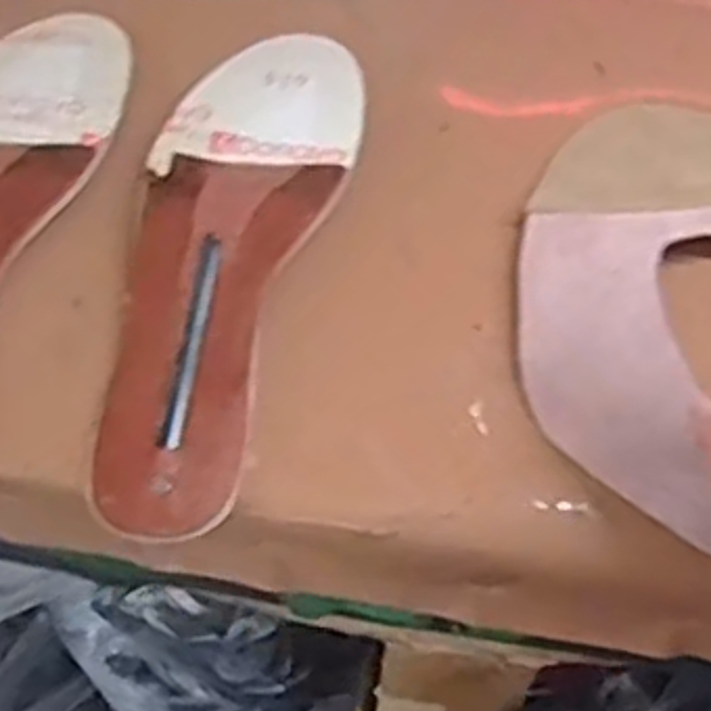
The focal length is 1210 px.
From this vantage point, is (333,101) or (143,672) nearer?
(333,101)

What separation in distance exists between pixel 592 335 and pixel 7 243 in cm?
21.8

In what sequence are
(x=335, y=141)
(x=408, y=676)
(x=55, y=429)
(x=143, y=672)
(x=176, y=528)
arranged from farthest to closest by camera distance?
(x=143, y=672), (x=408, y=676), (x=335, y=141), (x=55, y=429), (x=176, y=528)

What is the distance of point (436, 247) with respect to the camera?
1.535 feet

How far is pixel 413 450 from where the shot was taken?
0.428 metres

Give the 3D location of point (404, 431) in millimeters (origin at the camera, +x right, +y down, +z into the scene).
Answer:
(18, 27, 432)

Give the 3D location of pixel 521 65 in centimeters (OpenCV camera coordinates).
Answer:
(7.2, -12.5, 52.5)

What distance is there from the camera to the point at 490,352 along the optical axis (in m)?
0.446

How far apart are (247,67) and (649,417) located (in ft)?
0.751

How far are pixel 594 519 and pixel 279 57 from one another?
0.776 feet

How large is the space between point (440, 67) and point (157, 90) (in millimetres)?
120

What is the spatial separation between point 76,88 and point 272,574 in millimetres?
211

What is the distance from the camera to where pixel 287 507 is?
41.4 centimetres

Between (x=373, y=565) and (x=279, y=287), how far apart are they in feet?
0.356

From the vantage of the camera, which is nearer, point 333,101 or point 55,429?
point 55,429

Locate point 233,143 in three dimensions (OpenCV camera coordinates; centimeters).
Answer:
(-4.8, -8.4, 48.2)

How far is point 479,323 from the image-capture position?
0.452 m

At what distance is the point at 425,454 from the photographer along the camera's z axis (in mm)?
427

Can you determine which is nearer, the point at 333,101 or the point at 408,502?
the point at 408,502

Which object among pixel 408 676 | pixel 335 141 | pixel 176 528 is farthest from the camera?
pixel 408 676

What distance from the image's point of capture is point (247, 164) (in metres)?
0.477

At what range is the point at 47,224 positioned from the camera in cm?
46.3

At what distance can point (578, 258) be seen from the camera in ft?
1.489
